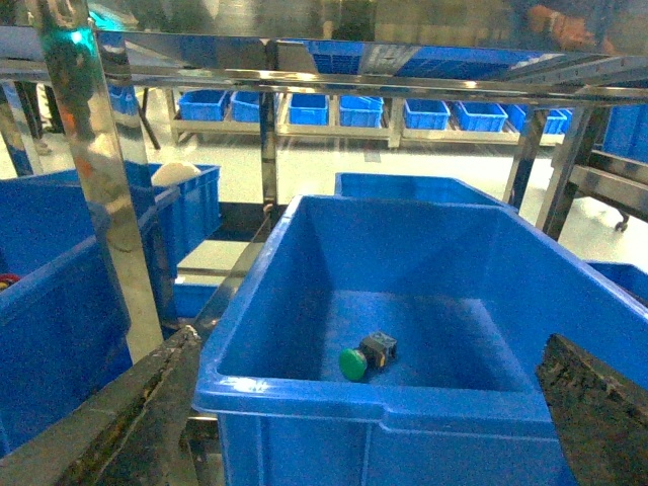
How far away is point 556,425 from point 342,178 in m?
1.005

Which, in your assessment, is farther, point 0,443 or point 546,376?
point 0,443

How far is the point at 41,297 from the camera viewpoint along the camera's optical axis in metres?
0.358

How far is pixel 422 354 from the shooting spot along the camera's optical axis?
21.75 inches

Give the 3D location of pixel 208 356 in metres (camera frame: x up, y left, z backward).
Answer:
(-0.068, 0.079, -0.259)

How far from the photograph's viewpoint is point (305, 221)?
659 millimetres

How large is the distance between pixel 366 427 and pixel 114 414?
199 mm

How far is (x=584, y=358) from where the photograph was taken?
0.284 ft

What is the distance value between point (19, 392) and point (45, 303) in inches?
3.02

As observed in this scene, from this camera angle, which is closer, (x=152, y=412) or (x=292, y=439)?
(x=152, y=412)

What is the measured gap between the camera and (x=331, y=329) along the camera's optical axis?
1.979ft

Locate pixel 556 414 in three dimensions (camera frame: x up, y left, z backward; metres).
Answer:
(-0.038, -0.052, -0.092)

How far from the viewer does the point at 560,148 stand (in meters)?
0.995

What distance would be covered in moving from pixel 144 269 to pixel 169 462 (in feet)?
0.929

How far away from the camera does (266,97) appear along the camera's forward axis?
94.8 cm

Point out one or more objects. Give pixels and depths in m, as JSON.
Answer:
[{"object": "green button", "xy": [362, 358], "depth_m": 0.484}]

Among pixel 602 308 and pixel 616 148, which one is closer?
pixel 602 308

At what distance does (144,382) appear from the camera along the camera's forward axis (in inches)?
2.98
